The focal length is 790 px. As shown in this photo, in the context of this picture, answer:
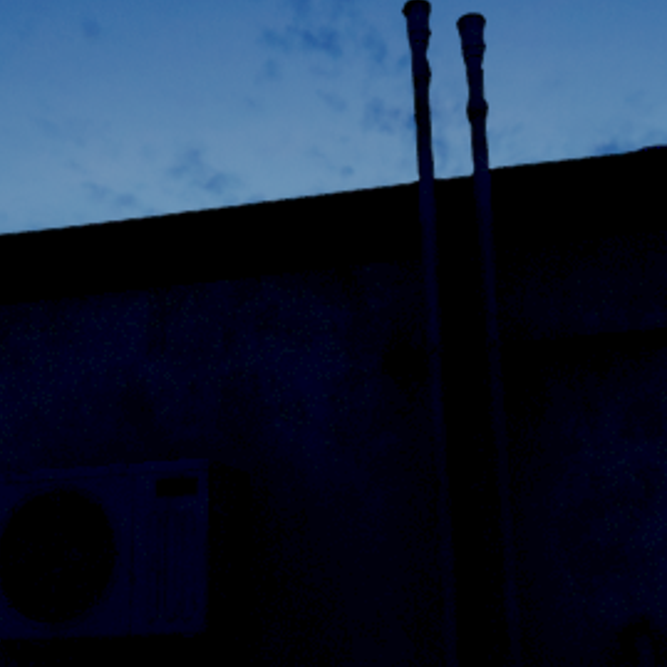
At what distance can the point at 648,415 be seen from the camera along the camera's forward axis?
259 centimetres

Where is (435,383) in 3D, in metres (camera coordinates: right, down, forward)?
(0.35, 0.18, 2.69)

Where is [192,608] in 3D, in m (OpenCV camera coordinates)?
(-0.43, 0.84, 2.37)

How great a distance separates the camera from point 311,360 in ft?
9.73

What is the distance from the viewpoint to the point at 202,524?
8.00ft

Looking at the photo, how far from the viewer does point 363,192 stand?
9.91 feet

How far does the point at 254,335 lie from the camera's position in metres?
3.05

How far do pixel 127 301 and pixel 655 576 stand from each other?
2211 mm

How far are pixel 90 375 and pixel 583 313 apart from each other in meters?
1.89

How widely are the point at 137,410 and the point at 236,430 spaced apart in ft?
1.36

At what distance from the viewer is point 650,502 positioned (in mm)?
2506

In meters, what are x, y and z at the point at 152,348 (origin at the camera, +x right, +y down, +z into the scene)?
(-0.69, 0.07, 3.15)

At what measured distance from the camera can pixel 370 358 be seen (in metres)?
2.91

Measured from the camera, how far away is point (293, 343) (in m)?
3.00

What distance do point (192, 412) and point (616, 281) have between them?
1622 millimetres

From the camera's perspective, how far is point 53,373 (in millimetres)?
3230

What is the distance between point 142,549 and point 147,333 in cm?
98

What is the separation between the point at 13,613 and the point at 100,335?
113 centimetres
